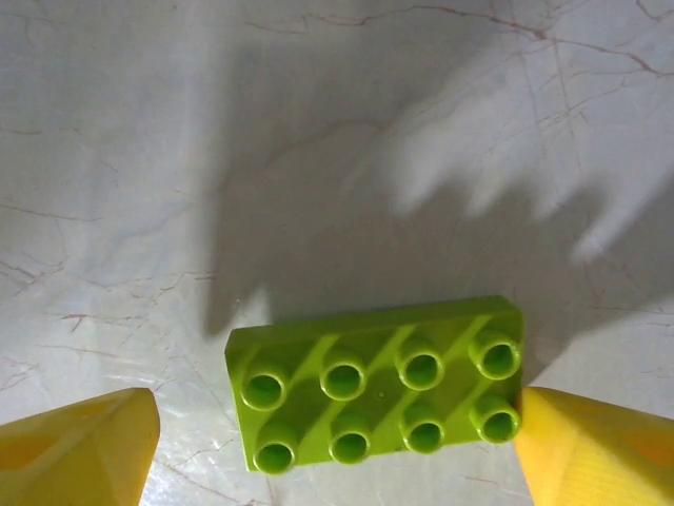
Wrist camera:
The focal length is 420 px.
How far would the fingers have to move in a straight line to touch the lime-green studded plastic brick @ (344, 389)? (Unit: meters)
Around 0.010 meters
